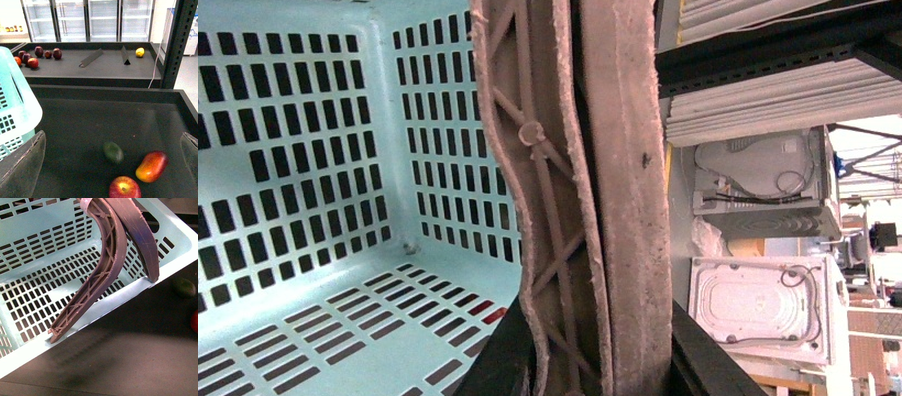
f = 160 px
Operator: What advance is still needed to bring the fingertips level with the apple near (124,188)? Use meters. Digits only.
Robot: 0.168
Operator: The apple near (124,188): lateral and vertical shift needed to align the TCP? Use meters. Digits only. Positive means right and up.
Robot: +0.054, -0.324
